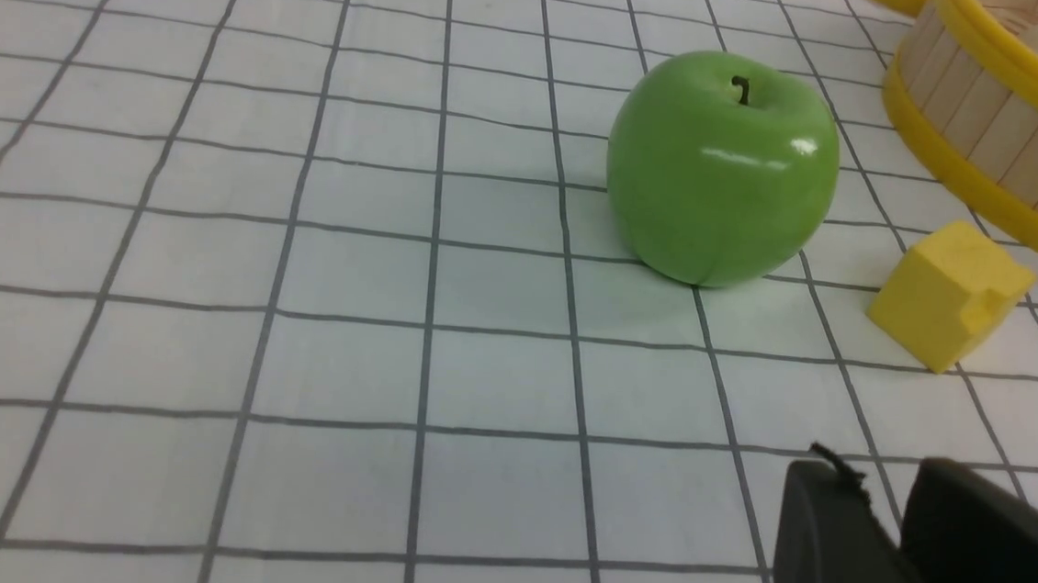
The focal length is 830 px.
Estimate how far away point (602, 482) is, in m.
0.231
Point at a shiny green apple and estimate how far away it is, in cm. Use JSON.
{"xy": [723, 166], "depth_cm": 25.5}
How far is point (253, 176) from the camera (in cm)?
28.8
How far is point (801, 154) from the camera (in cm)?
25.8
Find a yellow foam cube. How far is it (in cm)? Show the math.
Location: (948, 294)
Endpoints: (904, 348), (993, 240)
Span in the image = √((993 − 904)² + (348 − 240)²) = 140 px
True span ≈ 4.9 cm
Distance = focal length × true span ÷ span in the image = 830 × 4.9 ÷ 140 = 29.1 cm
